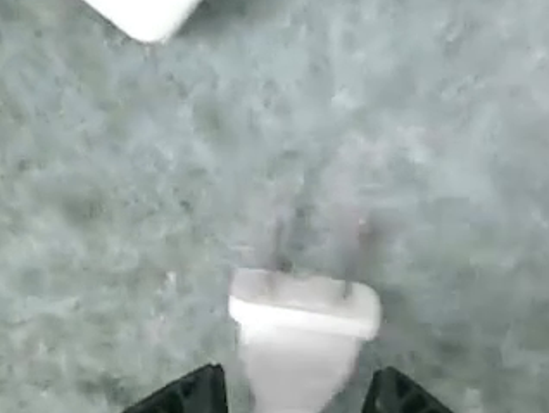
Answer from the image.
Prompt: depth from camera for the white two-prong plug at (302,346)
Response: 12.1 centimetres

Prompt: What's the depth of pixel (296,170) in this frame?
Response: 13.2 centimetres

Prompt: I need to know: is pixel (525,204) over 30 centimetres from the camera?
Response: No

Prompt: What's the 3D distance pixel (392,97) to the white two-prong plug at (302,346)?
Response: 4.3 centimetres

Prompt: Is pixel (71,215) nearer than 5.9 centimetres to the camera or not?
Response: No

Prompt: Could you tell me how far apart pixel (71,215) and pixel (296,170) really are?
Response: 3.8 centimetres

Prompt: How much distance lies between pixel (525,204) and pixel (125,241), point to point?
Response: 6.9 centimetres

